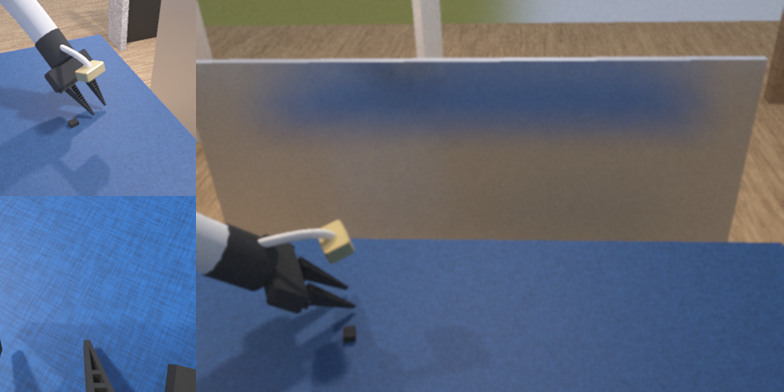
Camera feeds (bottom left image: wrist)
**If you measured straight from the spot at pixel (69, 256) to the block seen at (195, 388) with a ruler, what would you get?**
Around 9.8 cm

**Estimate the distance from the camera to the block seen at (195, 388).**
Around 10.5 cm

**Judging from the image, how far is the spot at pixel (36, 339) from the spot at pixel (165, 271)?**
Around 8.6 cm

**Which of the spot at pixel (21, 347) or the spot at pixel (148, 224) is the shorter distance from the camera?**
The spot at pixel (21, 347)

